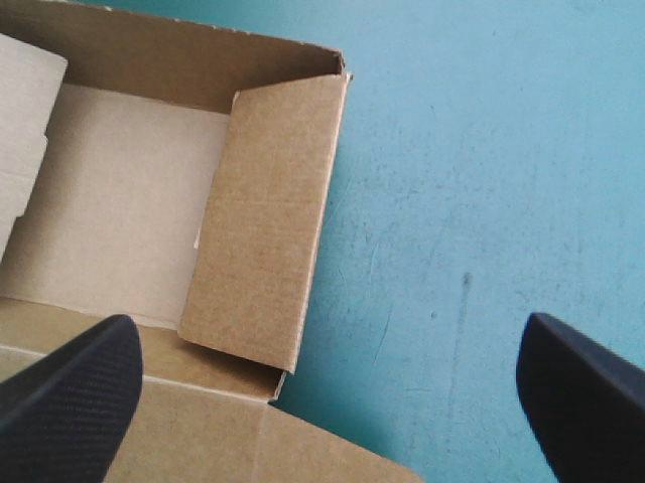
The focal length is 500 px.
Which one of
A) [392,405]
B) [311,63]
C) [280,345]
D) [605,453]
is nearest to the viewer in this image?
[605,453]

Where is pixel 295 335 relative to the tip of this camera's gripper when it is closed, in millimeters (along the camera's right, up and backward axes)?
(-15, -31, -145)

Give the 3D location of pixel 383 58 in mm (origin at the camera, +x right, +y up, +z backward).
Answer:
(53, 135, -423)

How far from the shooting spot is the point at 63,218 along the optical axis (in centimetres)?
38.6

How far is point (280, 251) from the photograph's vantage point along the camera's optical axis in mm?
289

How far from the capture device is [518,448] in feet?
1.152

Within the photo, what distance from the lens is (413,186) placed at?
0.395 meters

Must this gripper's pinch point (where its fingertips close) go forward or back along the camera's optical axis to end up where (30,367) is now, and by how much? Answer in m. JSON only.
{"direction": "back", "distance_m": 0.031}

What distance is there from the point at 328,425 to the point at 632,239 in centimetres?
27.0

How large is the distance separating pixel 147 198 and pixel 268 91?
137mm

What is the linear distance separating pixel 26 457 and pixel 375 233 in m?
0.321

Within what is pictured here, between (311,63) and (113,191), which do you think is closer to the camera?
(311,63)

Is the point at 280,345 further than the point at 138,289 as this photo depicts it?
No

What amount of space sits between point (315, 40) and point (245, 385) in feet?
0.962

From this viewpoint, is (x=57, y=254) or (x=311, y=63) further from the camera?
(x=57, y=254)

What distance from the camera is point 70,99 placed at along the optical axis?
0.410m

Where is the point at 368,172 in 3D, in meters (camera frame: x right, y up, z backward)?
(0.038, 0.036, -0.398)

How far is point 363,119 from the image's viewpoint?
40.9cm

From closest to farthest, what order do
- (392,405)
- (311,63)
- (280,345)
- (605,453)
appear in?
(605,453)
(280,345)
(311,63)
(392,405)

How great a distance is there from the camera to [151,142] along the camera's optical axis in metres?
0.402

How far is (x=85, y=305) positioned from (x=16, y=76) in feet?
0.541

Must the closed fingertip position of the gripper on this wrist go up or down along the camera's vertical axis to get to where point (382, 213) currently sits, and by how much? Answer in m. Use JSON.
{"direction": "up", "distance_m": 0.035}

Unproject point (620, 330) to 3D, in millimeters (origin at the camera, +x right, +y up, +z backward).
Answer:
(220, -83, -370)

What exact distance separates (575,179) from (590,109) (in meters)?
0.064

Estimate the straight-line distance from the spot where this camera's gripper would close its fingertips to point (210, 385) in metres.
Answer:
0.150

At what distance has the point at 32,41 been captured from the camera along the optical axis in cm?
35.9

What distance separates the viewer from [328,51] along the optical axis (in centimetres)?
30.0
